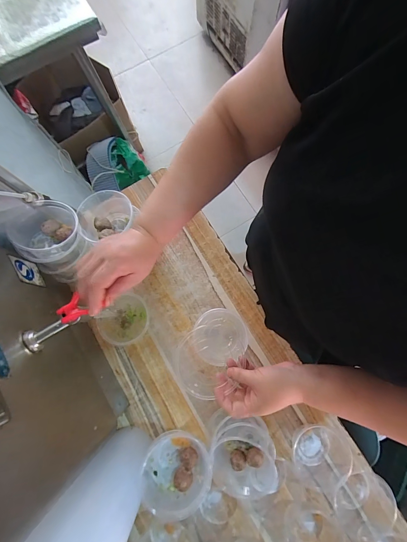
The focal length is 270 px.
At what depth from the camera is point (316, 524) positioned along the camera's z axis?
527 mm

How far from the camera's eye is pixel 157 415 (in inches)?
22.72

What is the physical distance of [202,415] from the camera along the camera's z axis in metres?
0.55

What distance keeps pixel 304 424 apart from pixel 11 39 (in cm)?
117.5

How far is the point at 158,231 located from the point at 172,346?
311 mm

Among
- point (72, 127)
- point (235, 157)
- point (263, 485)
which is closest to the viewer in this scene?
point (235, 157)

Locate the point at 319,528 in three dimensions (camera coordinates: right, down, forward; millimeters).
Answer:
(228, 504, 528)

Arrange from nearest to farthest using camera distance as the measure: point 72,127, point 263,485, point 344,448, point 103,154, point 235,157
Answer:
1. point 235,157
2. point 263,485
3. point 344,448
4. point 103,154
5. point 72,127

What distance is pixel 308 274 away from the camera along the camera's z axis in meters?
0.39

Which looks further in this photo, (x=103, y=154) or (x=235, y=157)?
(x=103, y=154)

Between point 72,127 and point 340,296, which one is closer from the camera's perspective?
point 340,296

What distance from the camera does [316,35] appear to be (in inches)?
8.10

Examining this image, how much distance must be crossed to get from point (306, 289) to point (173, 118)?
1620mm

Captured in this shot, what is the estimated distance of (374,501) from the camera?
0.54m

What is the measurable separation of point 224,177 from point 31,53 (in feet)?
2.50

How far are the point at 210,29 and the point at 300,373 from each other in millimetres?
2158

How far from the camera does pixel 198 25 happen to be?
190.6cm

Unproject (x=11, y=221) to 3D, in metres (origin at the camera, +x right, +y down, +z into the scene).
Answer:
(-0.346, -0.091, 0.491)

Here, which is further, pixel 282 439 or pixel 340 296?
pixel 282 439

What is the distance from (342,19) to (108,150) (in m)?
1.18

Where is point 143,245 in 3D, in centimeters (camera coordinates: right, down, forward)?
(-8.2, -3.6, 37.0)

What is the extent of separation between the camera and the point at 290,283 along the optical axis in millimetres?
390

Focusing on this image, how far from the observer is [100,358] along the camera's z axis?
566mm
